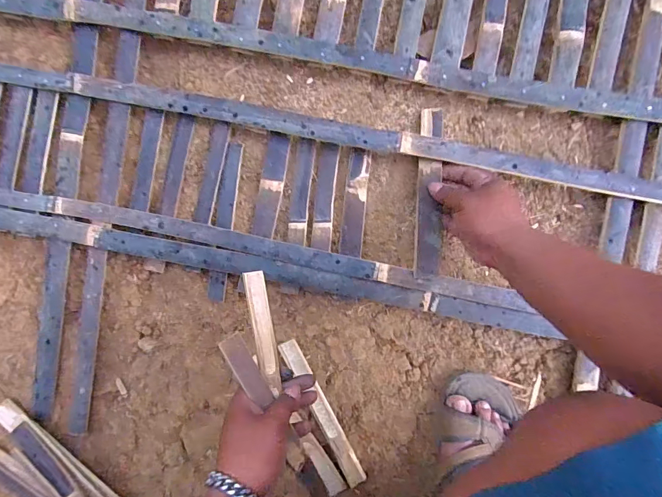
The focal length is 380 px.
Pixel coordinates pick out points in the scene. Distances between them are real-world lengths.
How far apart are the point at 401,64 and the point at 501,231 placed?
9.37 inches

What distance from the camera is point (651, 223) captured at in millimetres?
509

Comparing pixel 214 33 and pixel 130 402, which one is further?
pixel 130 402

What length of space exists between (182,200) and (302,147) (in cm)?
17.7

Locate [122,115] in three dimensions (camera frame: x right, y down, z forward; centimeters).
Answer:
(-27.3, -17.3, 48.5)

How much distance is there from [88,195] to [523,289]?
55.3 centimetres

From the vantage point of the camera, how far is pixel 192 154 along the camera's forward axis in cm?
51.0

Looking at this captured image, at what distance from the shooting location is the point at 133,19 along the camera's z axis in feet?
1.530

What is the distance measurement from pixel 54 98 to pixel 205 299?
330mm

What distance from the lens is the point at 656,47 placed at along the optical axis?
1.635 ft

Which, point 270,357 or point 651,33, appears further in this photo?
point 651,33

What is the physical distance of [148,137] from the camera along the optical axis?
50.3 centimetres

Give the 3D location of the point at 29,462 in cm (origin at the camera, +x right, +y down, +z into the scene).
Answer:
(-39.7, 28.2, 48.4)

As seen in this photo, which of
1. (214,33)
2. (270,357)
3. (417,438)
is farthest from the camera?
(417,438)

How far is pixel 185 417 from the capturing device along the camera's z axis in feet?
1.720

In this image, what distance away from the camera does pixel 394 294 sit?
0.488m

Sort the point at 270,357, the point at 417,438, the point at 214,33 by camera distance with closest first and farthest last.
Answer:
the point at 270,357
the point at 214,33
the point at 417,438

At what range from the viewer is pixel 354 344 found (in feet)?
1.721

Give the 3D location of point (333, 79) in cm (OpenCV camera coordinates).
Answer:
(0.2, -22.5, 51.2)

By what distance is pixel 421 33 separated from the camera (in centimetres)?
50.5

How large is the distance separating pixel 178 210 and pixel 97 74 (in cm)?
20.5

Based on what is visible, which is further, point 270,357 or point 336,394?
point 336,394

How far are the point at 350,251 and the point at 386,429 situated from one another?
0.246 meters
